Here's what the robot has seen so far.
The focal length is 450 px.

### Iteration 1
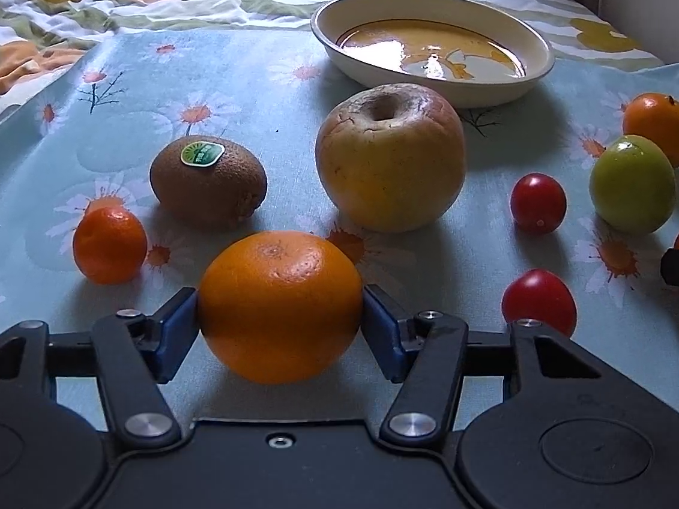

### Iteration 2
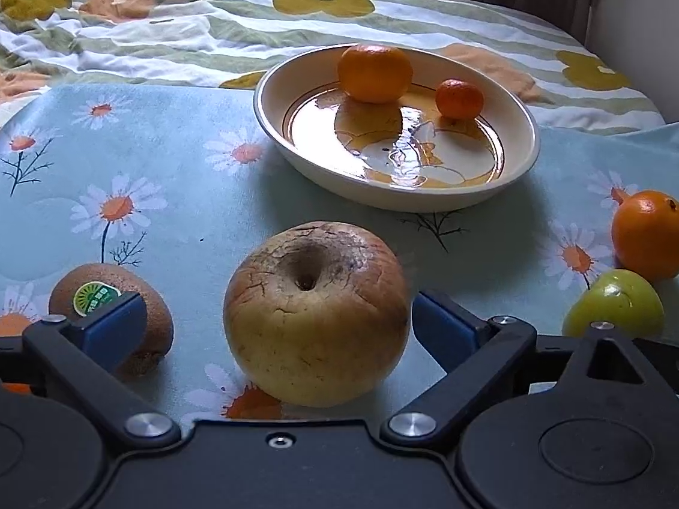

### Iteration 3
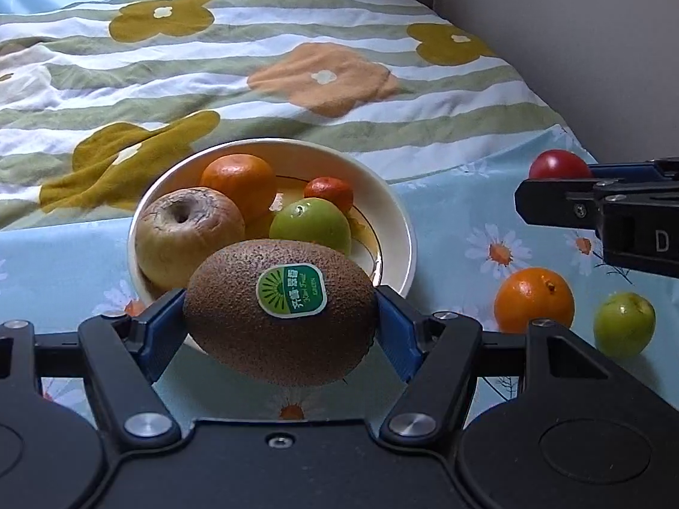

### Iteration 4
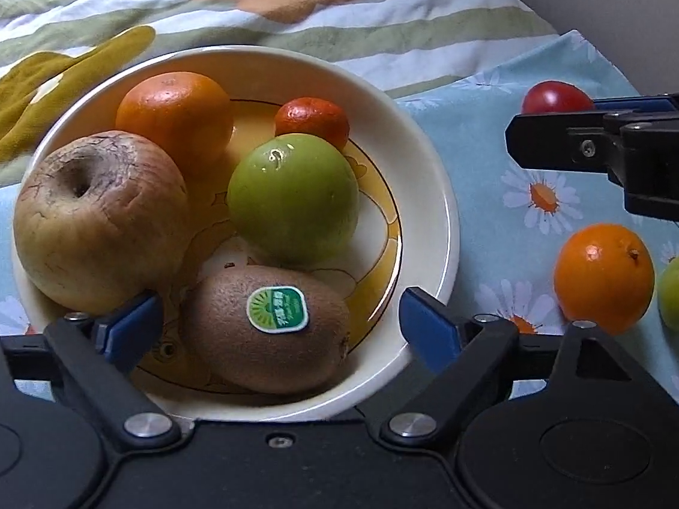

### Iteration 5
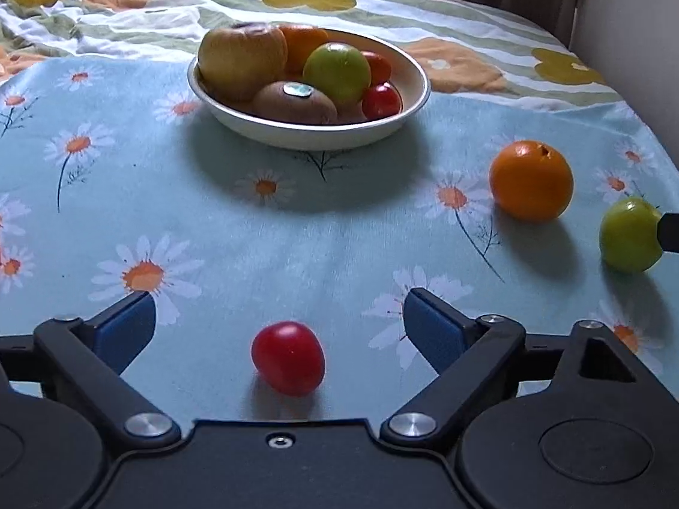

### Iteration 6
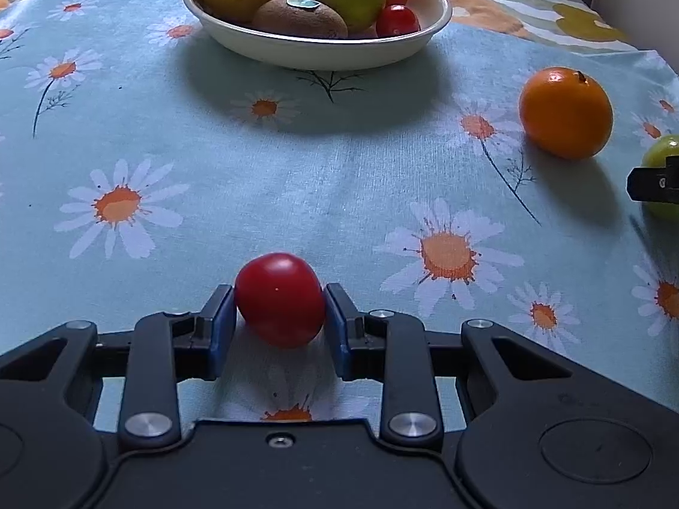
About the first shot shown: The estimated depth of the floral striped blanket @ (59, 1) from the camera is 103.5 centimetres.
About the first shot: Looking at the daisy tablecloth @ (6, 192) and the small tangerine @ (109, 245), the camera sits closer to the small tangerine.
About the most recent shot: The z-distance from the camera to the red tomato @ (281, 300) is 13.8 centimetres.
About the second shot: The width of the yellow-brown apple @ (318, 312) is 6.7 centimetres.
